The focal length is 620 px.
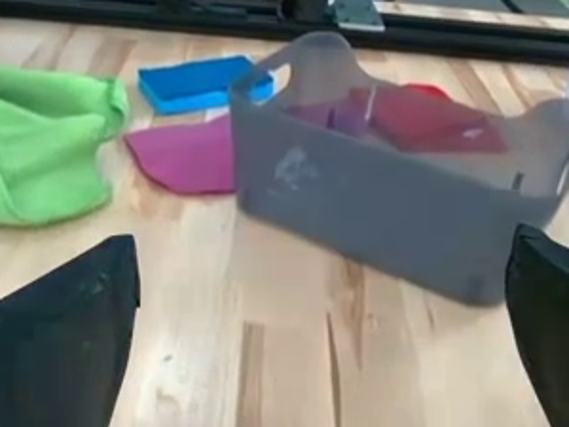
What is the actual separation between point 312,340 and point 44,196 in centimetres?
18.8

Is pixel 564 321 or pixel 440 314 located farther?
pixel 440 314

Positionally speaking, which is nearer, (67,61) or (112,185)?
(112,185)

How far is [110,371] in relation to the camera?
0.306ft

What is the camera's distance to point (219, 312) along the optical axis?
0.329 meters

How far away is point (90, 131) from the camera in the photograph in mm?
420

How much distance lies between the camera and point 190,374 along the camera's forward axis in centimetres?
29.5

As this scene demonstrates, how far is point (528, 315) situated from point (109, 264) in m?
0.065

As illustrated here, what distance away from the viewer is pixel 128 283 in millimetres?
99

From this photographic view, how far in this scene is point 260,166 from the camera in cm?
36.6

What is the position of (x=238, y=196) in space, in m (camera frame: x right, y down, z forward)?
(-0.030, -0.011, 0.395)

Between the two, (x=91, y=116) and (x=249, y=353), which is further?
(x=91, y=116)

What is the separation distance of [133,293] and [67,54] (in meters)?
0.535

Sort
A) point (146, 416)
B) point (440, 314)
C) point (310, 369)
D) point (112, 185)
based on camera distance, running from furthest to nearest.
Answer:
point (112, 185) > point (440, 314) > point (310, 369) > point (146, 416)

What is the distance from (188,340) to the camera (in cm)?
31.2

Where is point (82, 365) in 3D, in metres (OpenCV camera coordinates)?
(-0.027, 0.020, 0.083)

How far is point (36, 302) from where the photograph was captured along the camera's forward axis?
79mm

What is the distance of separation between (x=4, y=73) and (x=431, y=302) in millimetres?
339

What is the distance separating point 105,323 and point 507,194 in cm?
25.0

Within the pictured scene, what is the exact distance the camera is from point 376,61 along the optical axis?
2.071 feet

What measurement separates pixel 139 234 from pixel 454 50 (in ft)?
1.441

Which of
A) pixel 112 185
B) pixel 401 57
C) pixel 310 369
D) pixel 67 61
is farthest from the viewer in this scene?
pixel 401 57

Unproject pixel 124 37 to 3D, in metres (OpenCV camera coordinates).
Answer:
(-0.166, -0.182, 0.624)
